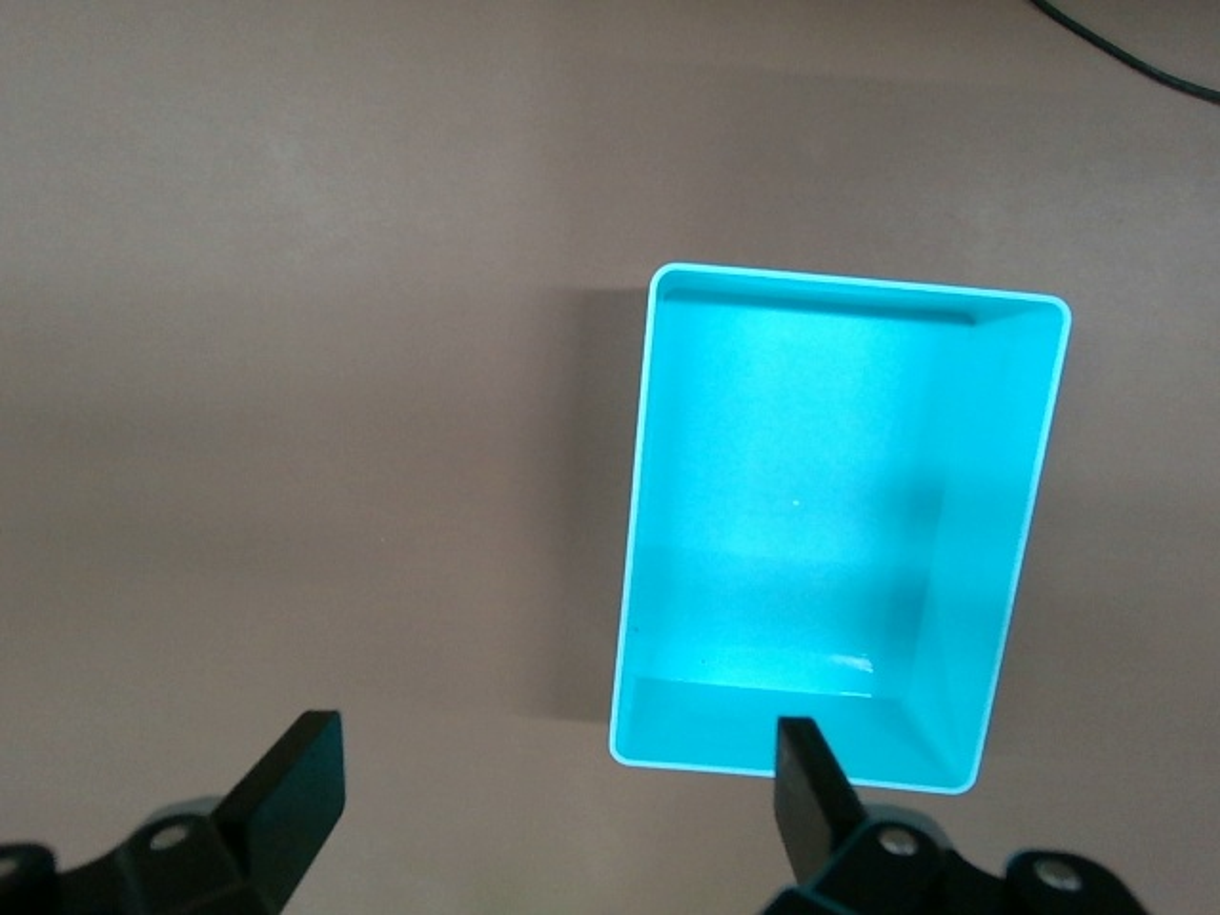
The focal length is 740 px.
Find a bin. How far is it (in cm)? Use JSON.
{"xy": [658, 479], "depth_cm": 54.2}
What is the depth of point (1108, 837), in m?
0.591
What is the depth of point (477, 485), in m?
0.549
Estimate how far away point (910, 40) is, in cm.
47.6
